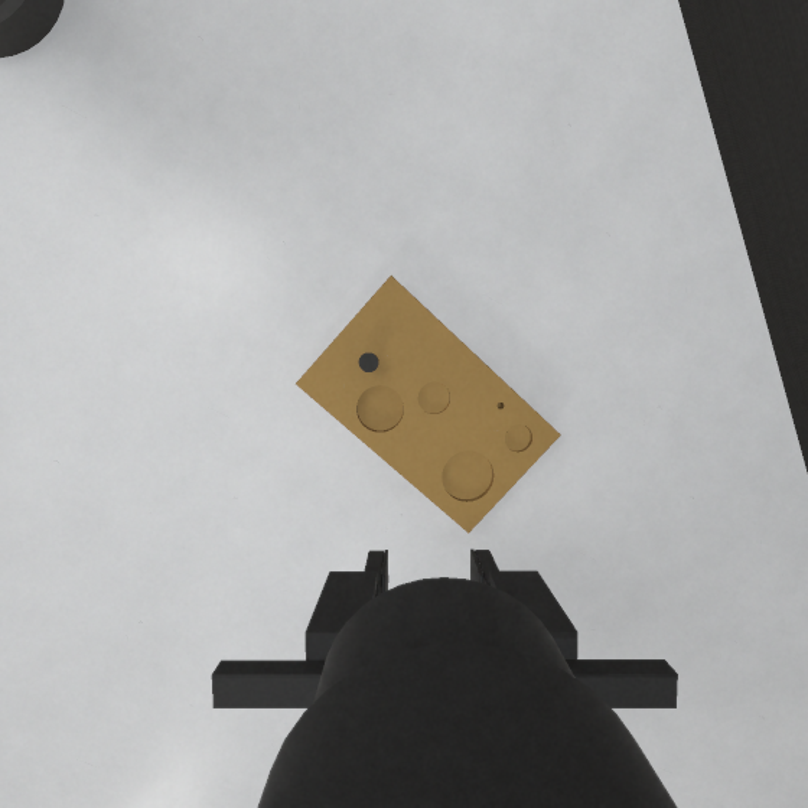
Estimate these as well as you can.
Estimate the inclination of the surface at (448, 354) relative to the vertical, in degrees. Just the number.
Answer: 90
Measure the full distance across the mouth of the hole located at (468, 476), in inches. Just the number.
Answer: 1.3
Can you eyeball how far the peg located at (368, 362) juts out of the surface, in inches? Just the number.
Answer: 0.4
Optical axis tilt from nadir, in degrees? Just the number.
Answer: 7
